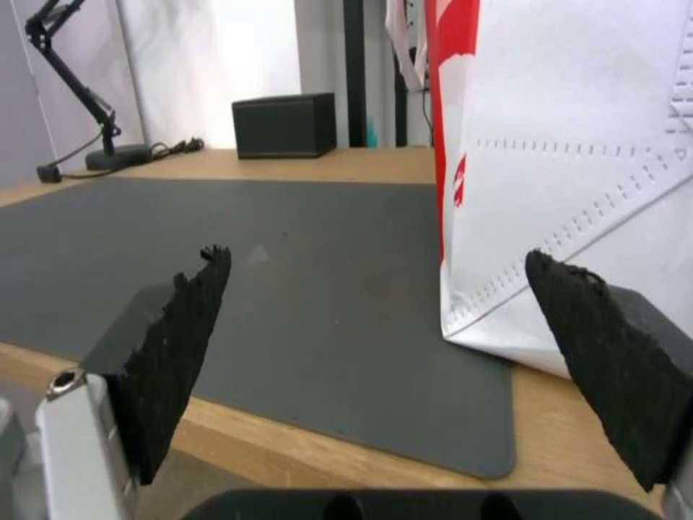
Is the distance from the camera to point (x=452, y=138) smaller than the distance from the camera to point (x=344, y=269)? (yes/no)
Answer:
Yes.
What is the depth value of point (x=561, y=237) (centimetres)?
Answer:
About 19.1 cm.
Depth of point (x=63, y=129) from the viewer (centimetres)?
Answer:
About 111.4 cm.
What is the distance between point (x=452, y=138) and point (x=344, y=269), measured point to point (centimetres)?
Answer:
About 15.7 cm.
Which is nearer to us in this shot, point (x=518, y=446) or point (x=422, y=361)?
Answer:
Point (x=518, y=446).
